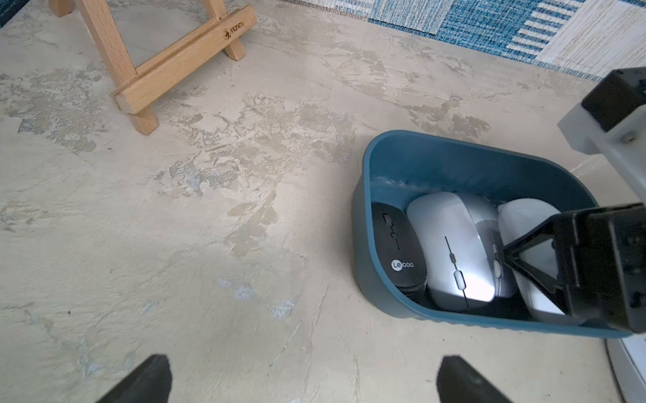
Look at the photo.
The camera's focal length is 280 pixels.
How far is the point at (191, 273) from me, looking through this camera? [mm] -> 229mm, roughly.
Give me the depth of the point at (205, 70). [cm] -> That's 34.2cm.
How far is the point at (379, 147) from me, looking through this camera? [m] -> Roughly 0.274m.
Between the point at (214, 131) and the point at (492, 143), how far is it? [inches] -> It comes to 14.4in.
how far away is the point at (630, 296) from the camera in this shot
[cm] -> About 16.8cm from the camera.
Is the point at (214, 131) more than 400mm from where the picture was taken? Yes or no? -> no
